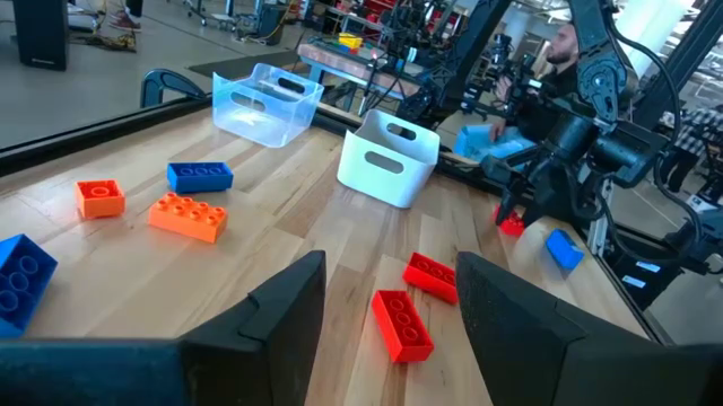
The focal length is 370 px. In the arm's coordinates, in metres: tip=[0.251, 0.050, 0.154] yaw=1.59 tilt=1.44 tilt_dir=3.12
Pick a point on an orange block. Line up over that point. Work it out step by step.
Orange block: pixel (184, 215)
Where the gripper would land: below the picture
Error right in the picture ≈ -0.141 m
Error up in the picture ≈ 0.212 m
Picture right, in the arm's axes = (cos(yaw), sin(yaw)) = (cos(1.59), sin(1.59)) = (-0.019, 1.000)
Picture up, in the arm's axes = (-sin(yaw), cos(yaw)) = (-1.000, -0.019)
Move = error right × picture right + error up × picture up = -0.141 × (-0.019, 1.000) + 0.212 × (-1.000, -0.019) = (-0.209, -0.145) m
Goal = tip + move = (0.251, 0.050) + (-0.209, -0.145) = (0.042, -0.095) m
Length of the move = √((-0.209)² + (-0.145)²) = 0.254 m
Lined up already (within 0.02 m)? 0.254 ≥ 0.02, so no
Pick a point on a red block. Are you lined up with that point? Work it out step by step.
Red block: pixel (410, 345)
Where the gripper would land: below the picture
Error right in the picture ≈ 0.078 m
Error up in the picture ≈ 0.123 m
Picture right, in the arm's axes = (cos(yaw), sin(yaw)) = (cos(1.59), sin(1.59)) = (-0.019, 1.000)
Picture up, in the arm's axes = (-sin(yaw), cos(yaw)) = (-1.000, -0.019)
Move = error right × picture right + error up × picture up = 0.078 × (-0.019, 1.000) + 0.123 × (-1.000, -0.019) = (-0.124, 0.076) m
Goal = tip + move = (0.251, 0.050) + (-0.124, 0.076) = (0.127, 0.126) m
Length of the move = √((-0.124)² + 0.076²) = 0.145 m
Lined up (within 0.02 m)? 0.145 ≥ 0.02, so no
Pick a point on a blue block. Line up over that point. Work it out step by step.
Blue block: pixel (28, 265)
Where the gripper would land: below the picture
Error right in the picture ≈ -0.201 m
Error up in the picture ≈ 0.110 m
Picture right, in the arm's axes = (cos(yaw), sin(yaw)) = (cos(1.59), sin(1.59)) = (-0.019, 1.000)
Picture up, in the arm's axes = (-sin(yaw), cos(yaw)) = (-1.000, -0.019)
Move = error right × picture right + error up × picture up = -0.201 × (-0.019, 1.000) + 0.110 × (-1.000, -0.019) = (-0.106, -0.203) m
Goal = tip + move = (0.251, 0.050) + (-0.106, -0.203) = (0.145, -0.153) m
Length of the move = √((-0.106)² + (-0.203)²) = 0.229 m
Lined up already (within 0.02 m)? 0.229 ≥ 0.02, so no
